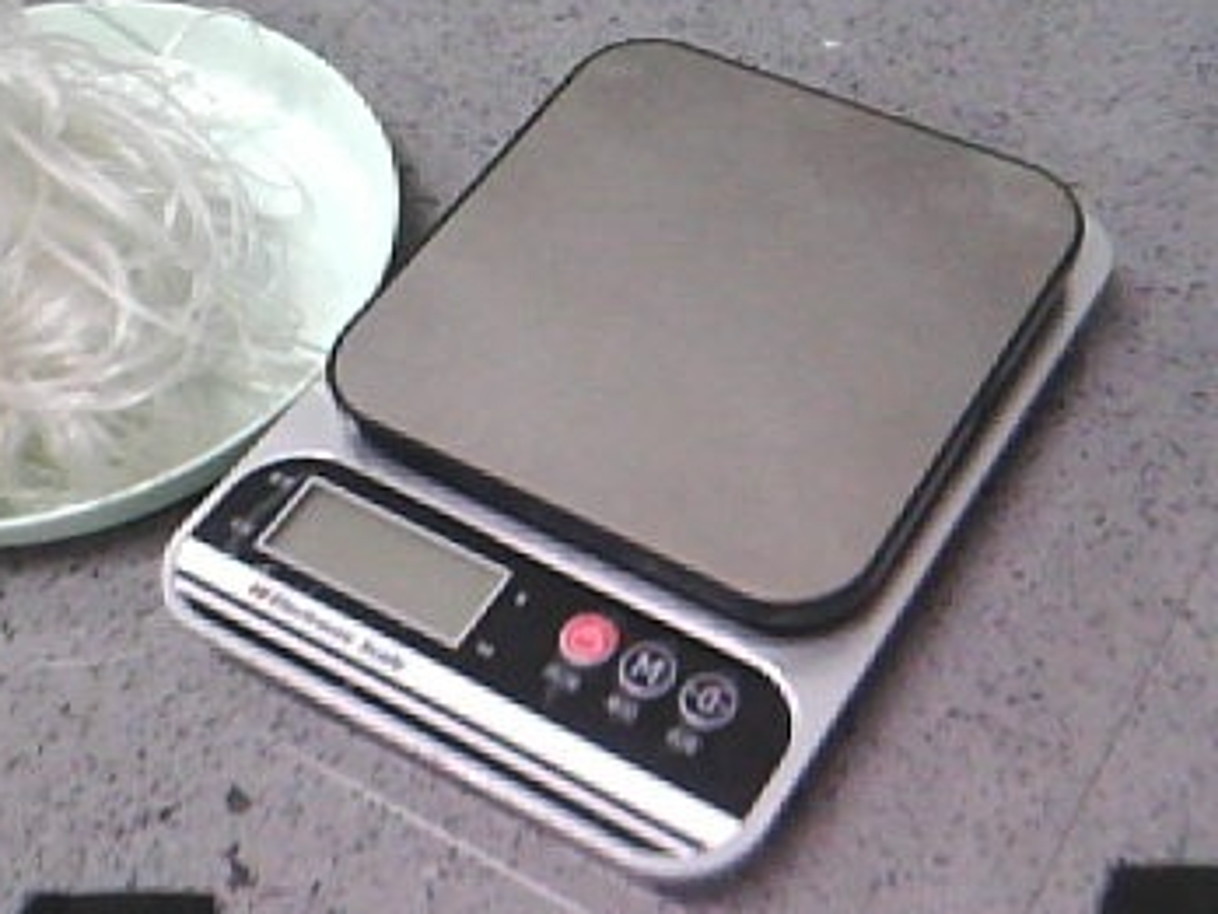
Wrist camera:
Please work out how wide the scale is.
14.1 centimetres.
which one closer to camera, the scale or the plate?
The scale.
